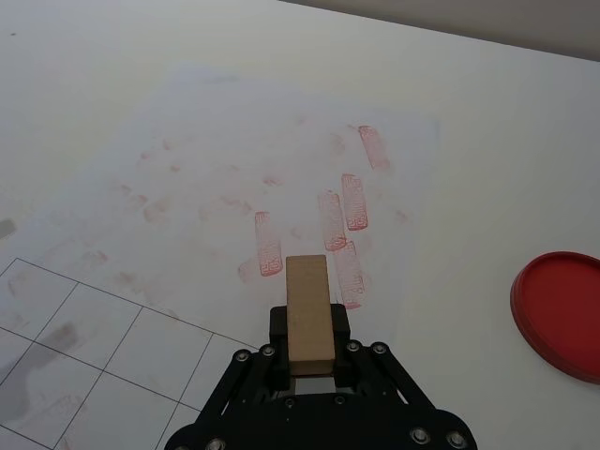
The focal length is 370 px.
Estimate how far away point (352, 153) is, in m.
0.24
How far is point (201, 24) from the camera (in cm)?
29.3
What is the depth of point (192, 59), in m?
0.28
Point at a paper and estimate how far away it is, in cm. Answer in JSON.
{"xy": [236, 173], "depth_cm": 23.3}
